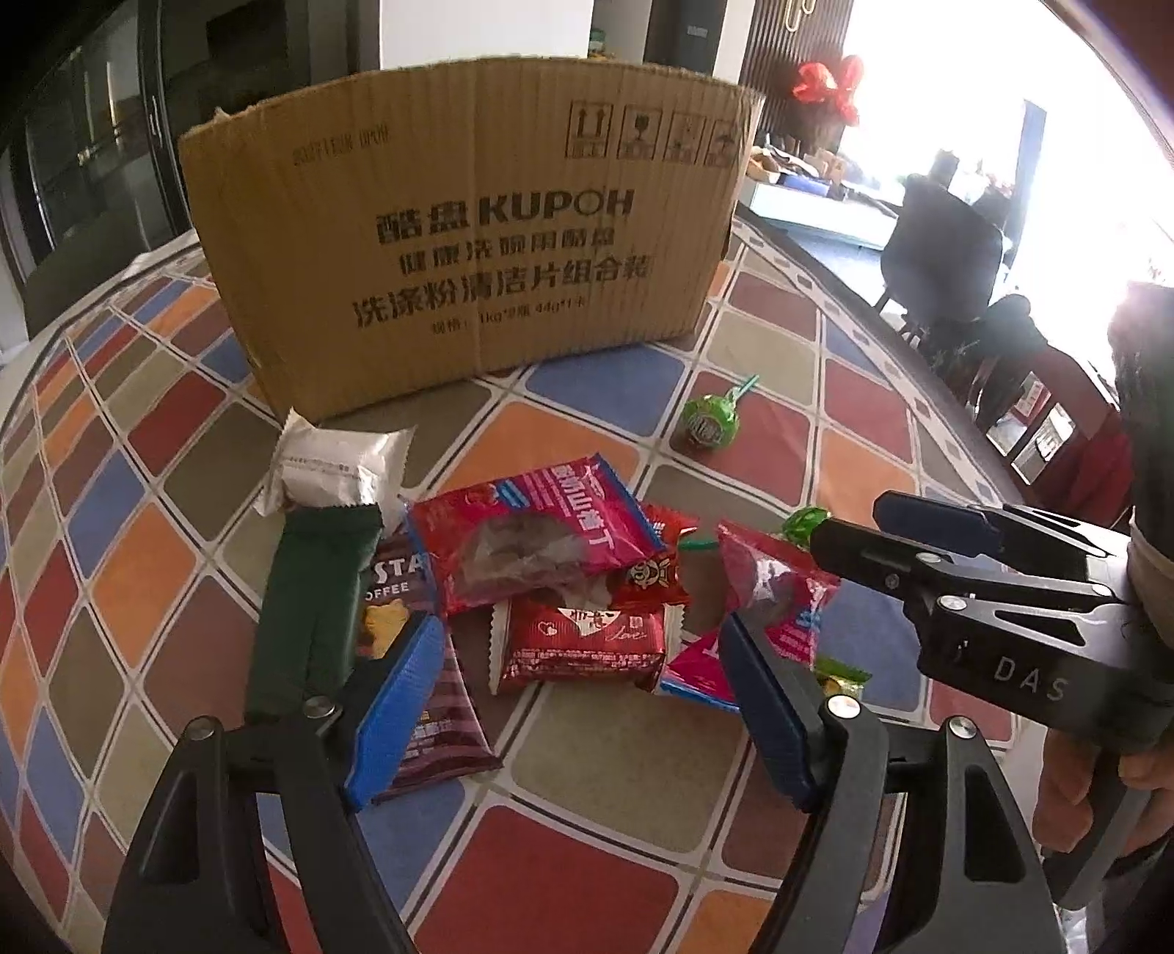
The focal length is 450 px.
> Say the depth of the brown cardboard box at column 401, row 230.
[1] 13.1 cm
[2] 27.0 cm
1
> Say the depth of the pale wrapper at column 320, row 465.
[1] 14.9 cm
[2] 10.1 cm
1
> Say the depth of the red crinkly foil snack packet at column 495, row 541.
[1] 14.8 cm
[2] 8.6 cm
1
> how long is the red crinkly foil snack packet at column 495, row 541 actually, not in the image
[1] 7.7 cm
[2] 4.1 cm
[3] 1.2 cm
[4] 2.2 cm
1
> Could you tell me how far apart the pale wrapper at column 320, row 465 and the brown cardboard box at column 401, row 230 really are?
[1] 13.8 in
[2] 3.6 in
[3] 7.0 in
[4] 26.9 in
2
